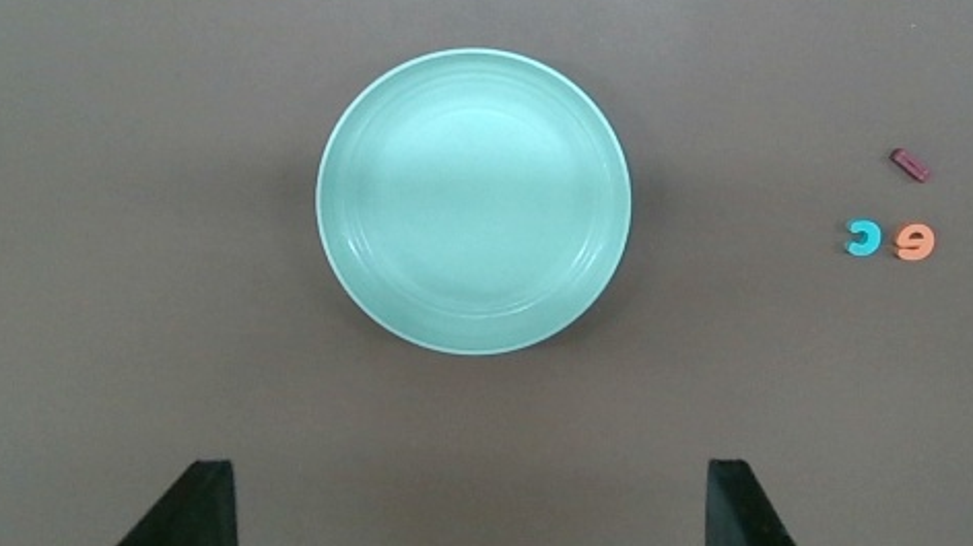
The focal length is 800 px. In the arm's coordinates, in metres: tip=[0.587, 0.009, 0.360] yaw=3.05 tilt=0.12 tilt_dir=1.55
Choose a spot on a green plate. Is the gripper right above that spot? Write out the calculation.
Green plate: pixel (473, 188)
Where the gripper would land: (502, 159)
Offset right in the picture ≈ -0.020 m
Offset up in the picture ≈ -0.019 m
Picture right, in the arm's axes = (cos(yaw), sin(yaw)) = (cos(3.05), sin(3.05)) = (-0.996, 0.091)
Picture up, in the arm's axes = (-sin(yaw), cos(yaw)) = (-0.091, -0.996)
Move = offset right × picture right + offset up × picture up = -0.020 × (-0.996, 0.091) + (-0.019) × (-0.091, -0.996) = (0.022, 0.017) m
New position = tip + move = (0.587, 0.009) + (0.022, 0.017) = (0.609, 0.026) m
Length of the move = √(0.022² + 0.017²) = 0.028 m
Lined up (within 0.02 m)? 0.028 ≥ 0.02, so no
